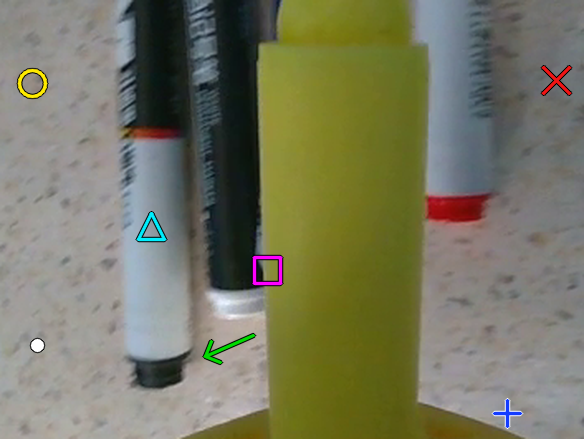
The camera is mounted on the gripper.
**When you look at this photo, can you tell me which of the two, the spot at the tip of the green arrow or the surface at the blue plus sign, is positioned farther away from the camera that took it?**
The spot at the tip of the green arrow.

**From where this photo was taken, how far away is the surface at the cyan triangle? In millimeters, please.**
161 mm.

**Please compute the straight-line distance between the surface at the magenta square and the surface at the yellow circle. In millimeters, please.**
147 mm.

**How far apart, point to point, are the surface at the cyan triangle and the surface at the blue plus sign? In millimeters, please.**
95 mm.

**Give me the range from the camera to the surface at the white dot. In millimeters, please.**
200 mm.

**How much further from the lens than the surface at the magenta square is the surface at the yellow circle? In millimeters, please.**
122 mm.

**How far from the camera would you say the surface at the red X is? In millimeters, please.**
131 mm.

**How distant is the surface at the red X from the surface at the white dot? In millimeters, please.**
162 mm.

